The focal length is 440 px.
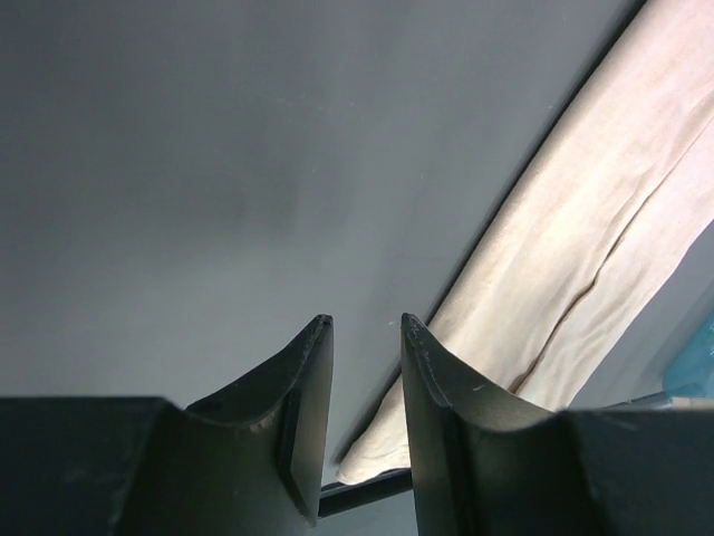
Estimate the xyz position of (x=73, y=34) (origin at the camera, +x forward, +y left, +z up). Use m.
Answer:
(0.112, 0.075, 0.061)

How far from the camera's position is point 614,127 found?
0.749 ft

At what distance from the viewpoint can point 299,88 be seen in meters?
0.146

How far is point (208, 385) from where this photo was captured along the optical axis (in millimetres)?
200

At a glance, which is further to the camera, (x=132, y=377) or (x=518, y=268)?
(x=518, y=268)

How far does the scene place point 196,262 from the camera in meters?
0.163

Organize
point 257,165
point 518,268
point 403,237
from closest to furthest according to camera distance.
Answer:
point 257,165 < point 403,237 < point 518,268

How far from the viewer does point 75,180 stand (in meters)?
0.130

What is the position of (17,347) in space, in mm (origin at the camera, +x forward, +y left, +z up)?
(149, 120, -27)

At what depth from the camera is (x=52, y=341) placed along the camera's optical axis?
0.505 ft

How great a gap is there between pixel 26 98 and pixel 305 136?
0.264 ft

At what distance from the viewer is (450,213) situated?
0.212m

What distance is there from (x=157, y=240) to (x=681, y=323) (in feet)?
1.753

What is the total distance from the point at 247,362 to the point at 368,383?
0.084m

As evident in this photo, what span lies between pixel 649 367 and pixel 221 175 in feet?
1.792

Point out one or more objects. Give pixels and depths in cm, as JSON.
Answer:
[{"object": "shirt", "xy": [591, 225], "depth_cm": 26.5}]

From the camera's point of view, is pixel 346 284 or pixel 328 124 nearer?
pixel 328 124

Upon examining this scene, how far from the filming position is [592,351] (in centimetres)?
37.4
